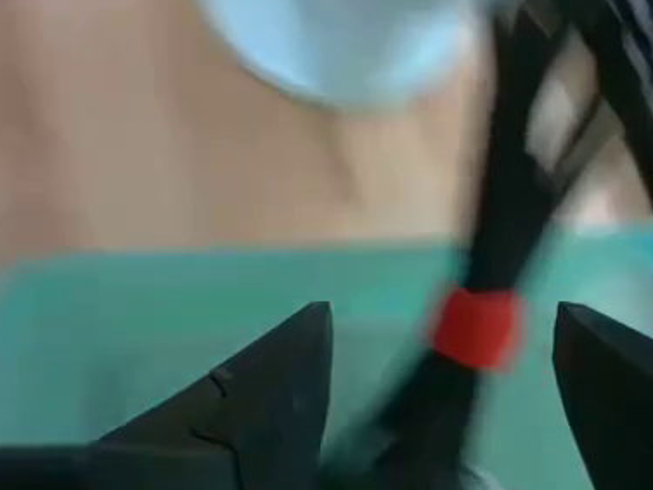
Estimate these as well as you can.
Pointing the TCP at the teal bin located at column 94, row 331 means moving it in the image down.
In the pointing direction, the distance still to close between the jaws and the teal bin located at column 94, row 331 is 0.055 m.
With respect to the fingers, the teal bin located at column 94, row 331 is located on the left.
